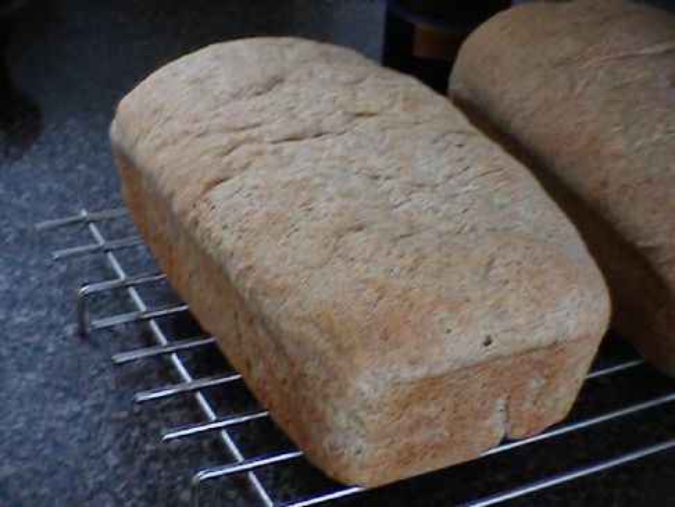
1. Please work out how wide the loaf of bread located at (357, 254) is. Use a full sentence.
The breadth of the loaf of bread located at (357, 254) is about 13.1 centimetres.
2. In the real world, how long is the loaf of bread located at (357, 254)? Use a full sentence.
The object referred to as the loaf of bread located at (357, 254) is roughly 20.2 centimetres long.
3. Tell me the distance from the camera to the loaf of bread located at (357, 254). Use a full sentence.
The camera sees the loaf of bread located at (357, 254) at a depth of 62.4 centimetres.
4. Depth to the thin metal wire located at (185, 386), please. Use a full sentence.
Looking through the camera, the thin metal wire located at (185, 386) is about 68.5 centimetres away.
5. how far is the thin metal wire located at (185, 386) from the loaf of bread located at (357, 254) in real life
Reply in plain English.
Straight-line distance, the loaf of bread located at (357, 254) to the thin metal wire located at (185, 386): 10.7 centimetres.
